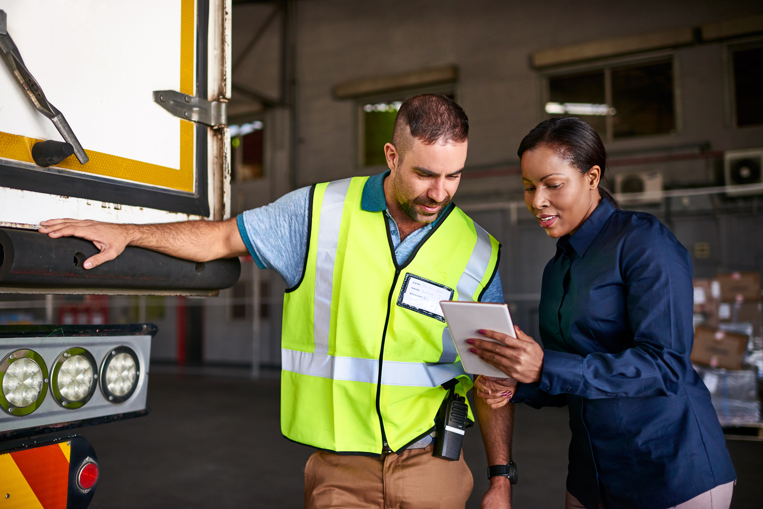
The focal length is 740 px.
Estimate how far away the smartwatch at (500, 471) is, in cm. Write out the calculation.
Edges: (487, 473), (517, 473)
Real span ≈ 6.7 cm
Span in the image = 517 − 487 = 30 px
Distance from the camera = focal length × real span / span in the image = 740 × 6.7 / 30 = 165.3 cm
